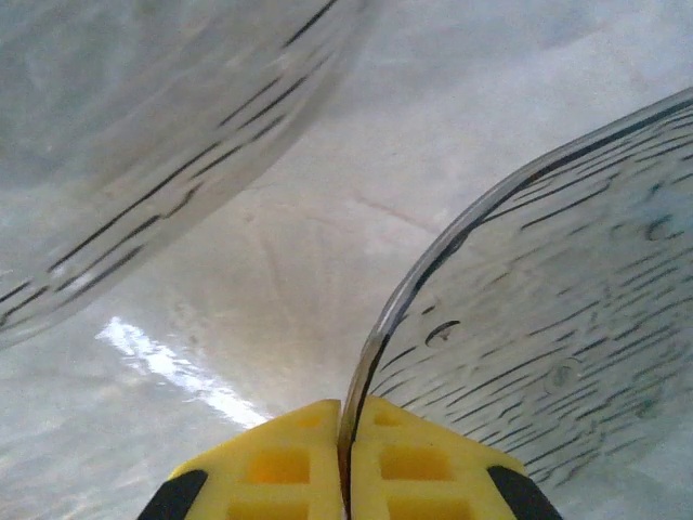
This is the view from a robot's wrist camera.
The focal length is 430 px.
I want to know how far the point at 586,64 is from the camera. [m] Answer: 0.086 m.
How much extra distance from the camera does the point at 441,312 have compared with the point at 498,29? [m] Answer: 0.021 m.
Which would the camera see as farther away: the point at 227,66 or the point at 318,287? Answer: The point at 318,287.
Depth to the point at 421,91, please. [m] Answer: 0.081 m.
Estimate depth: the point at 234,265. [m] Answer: 0.087 m.
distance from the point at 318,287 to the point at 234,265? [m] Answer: 0.019 m.
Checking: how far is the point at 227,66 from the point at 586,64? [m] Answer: 0.071 m.
